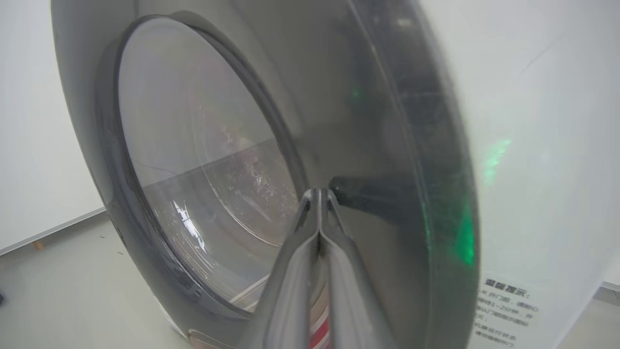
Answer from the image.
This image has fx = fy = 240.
Query: How far away does the point at (90, 193) sit from the point where this was shot?
Result: 77.8 cm
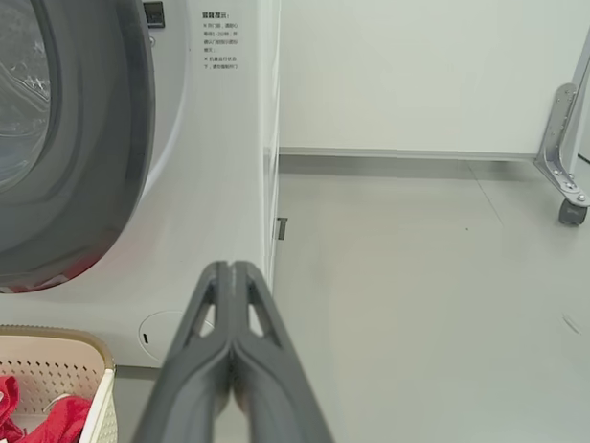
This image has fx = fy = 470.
Query: How far away does the point at (93, 171) sit from the point where this was shot?
Result: 36.1 cm
